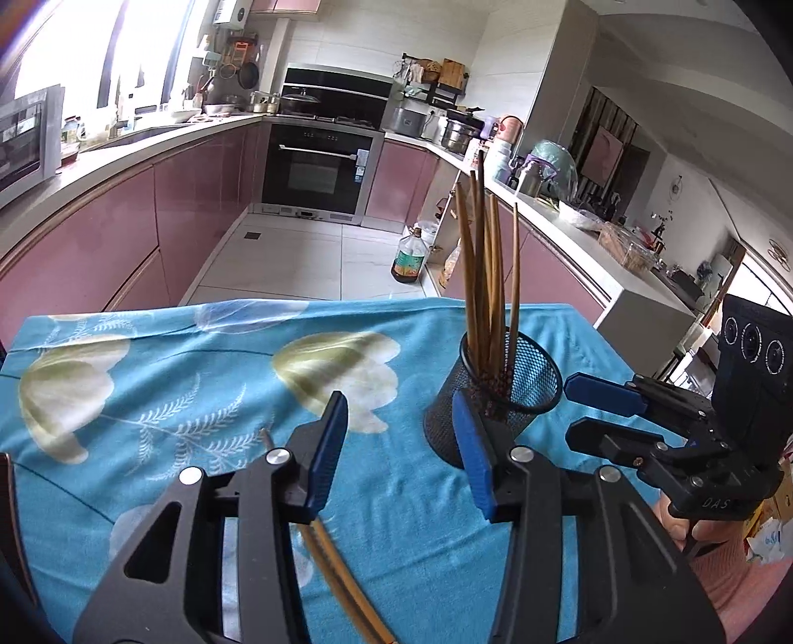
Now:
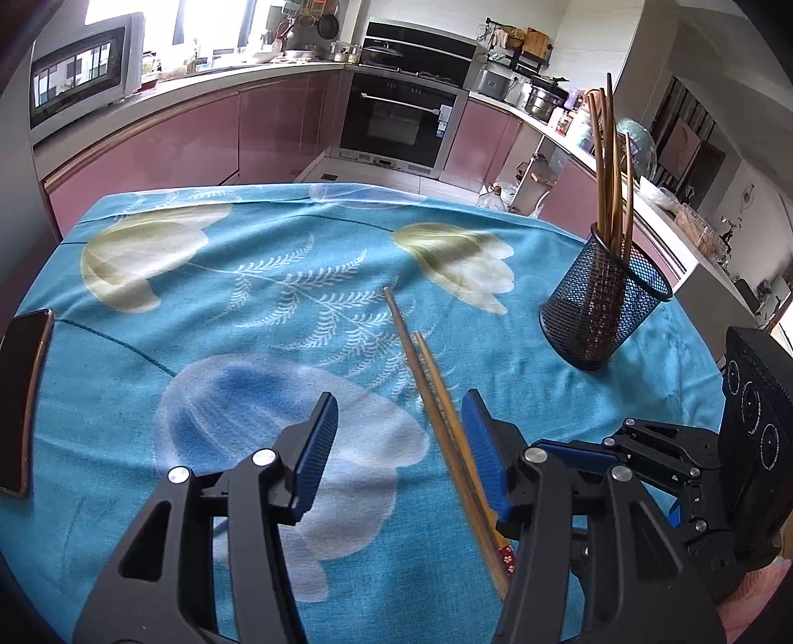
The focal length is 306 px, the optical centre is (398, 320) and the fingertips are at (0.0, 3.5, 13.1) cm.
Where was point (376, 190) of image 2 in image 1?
[258, 305]
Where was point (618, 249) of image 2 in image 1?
[498, 354]
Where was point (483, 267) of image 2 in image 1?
[364, 379]
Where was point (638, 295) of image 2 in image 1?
[511, 414]
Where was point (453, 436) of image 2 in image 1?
[332, 562]
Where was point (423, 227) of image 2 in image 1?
[304, 342]
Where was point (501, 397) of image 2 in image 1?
[378, 520]
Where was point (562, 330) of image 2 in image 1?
[443, 441]
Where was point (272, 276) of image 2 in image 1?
[167, 427]
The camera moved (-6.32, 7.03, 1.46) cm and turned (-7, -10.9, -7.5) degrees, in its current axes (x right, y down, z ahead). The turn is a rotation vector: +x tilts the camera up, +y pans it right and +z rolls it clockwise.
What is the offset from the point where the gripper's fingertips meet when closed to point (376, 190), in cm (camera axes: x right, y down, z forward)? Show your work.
Same point in image 1: (258, 305)
Lens distortion: too large to triangulate
Depth by eye ~ 31.0 cm
Right of the camera ~ -2.4 cm
Down from the camera ~ -14.1 cm
From the fingertips = (right, down, depth) - fingertips = (-2.4, -14.1, 31.0) - (0.0, 3.5, 13.1) = (-2.4, -17.6, 17.9) cm
Between the fingers? no
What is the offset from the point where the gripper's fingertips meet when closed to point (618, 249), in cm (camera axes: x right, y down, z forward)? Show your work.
Same point in image 1: (498, 354)
Lens distortion: too large to triangulate
Depth by eye ~ 20.4 cm
Right of the camera ~ 18.5 cm
Down from the camera ~ -6.0 cm
From the fingertips = (right, down, depth) - fingertips = (18.5, -6.0, 20.4) - (0.0, 3.5, 13.1) = (18.5, -9.5, 7.3) cm
Between the fingers? no
